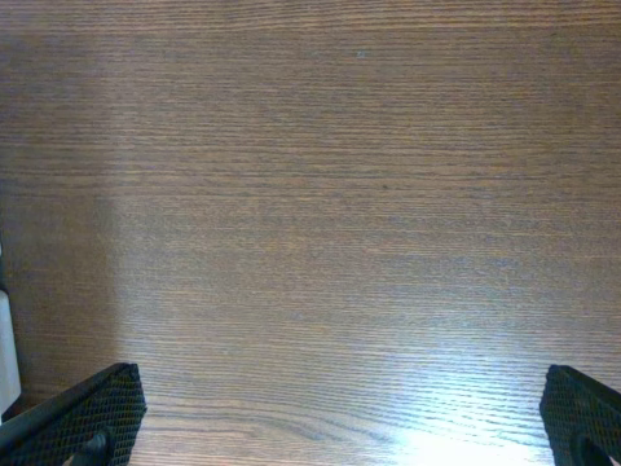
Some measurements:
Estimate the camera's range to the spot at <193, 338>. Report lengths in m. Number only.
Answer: 0.297
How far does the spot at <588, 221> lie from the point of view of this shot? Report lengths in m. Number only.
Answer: 0.253
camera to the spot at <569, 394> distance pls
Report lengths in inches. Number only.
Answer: 3.2
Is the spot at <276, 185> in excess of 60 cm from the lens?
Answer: no
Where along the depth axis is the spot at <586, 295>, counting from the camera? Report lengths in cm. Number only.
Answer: 25.9
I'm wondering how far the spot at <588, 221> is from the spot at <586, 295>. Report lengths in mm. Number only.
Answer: 48
